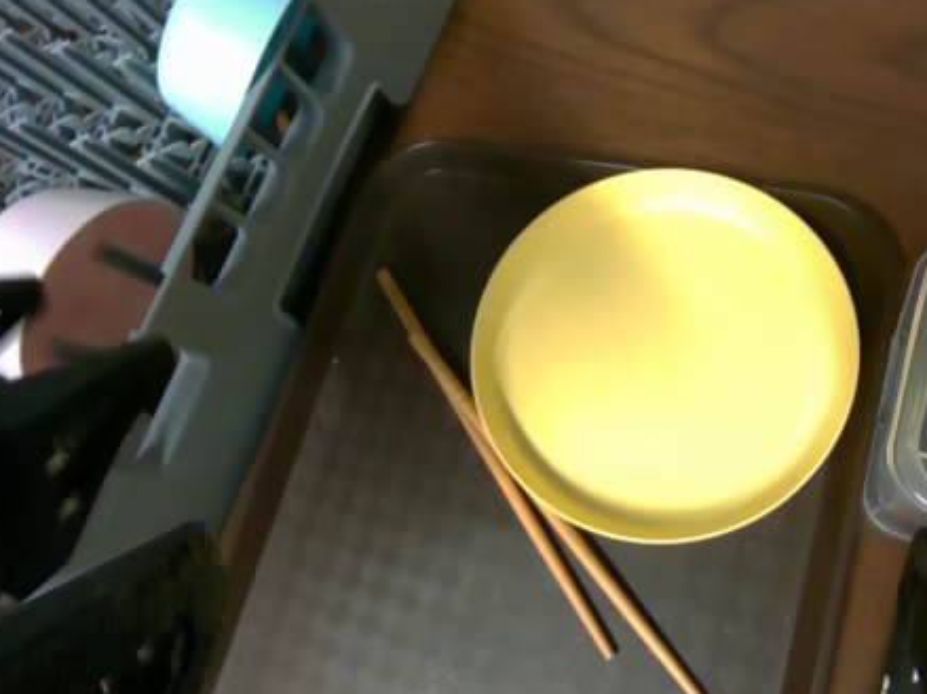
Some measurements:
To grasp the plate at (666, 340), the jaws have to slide right.
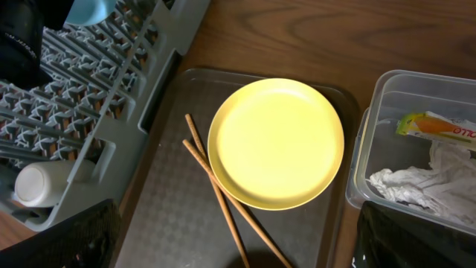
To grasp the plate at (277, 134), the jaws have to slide right.
